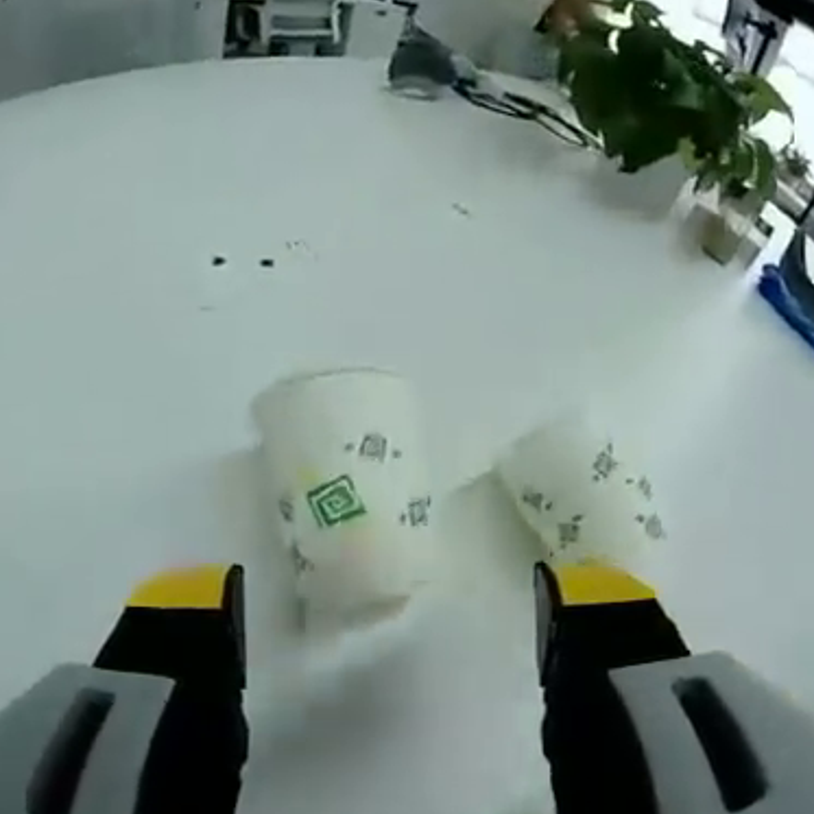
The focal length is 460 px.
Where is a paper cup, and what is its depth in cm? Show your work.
Location: (343, 446)
Edge pixels: (277, 511), (426, 478)
Apparent size = sqrt((426 - 277)^2 + (511 - 478)^2) = 153 px
Physical size: about 5.6 cm
Distance = focal length * physical size / apparent size = 460 * 5.6 / 153 = 16.8 cm
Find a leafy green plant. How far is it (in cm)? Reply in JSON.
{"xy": [660, 97], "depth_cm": 42.9}
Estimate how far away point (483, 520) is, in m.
0.22
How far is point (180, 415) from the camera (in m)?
0.22
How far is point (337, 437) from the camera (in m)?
0.16
